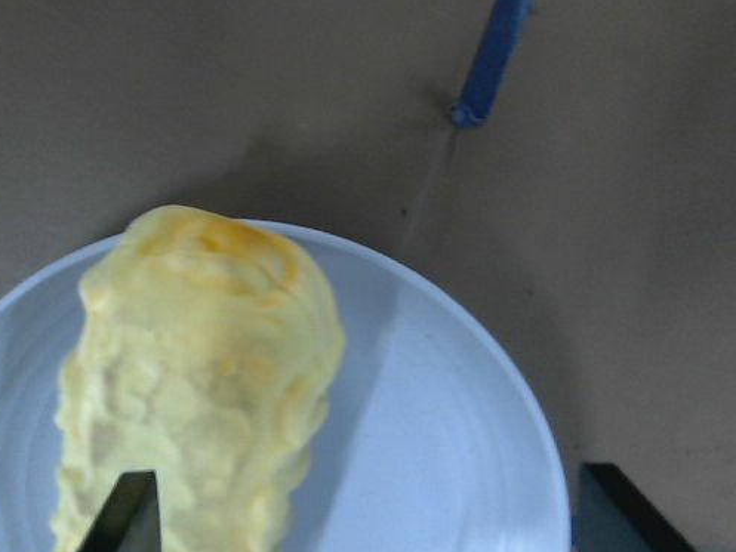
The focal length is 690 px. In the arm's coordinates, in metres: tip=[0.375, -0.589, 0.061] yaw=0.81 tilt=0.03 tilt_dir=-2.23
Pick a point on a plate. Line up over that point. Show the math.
Plate: at (433, 489)
Where the gripper would land: (356, 394)
Offset right in the image: about 0.025 m
Offset up in the image: about -0.032 m
Image right, in the arm's axes = (cos(yaw), sin(yaw)) = (cos(0.81), sin(0.81)) = (0.689, 0.724)
Image up, in the arm's axes = (-sin(yaw), cos(yaw)) = (-0.724, 0.689)
Move = offset right * image right + offset up * image up = 0.025 * (0.689, 0.724) + (-0.032) * (-0.724, 0.689) = (0.040, -0.004) m
Goal = tip + move = (0.375, -0.589) + (0.040, -0.004) = (0.415, -0.593) m
Length of the move = sqrt(0.040^2 + (-0.004)^2) = 0.040 m
Lined up before the move (within 0.02 m)? 0.040 >= 0.02, so no
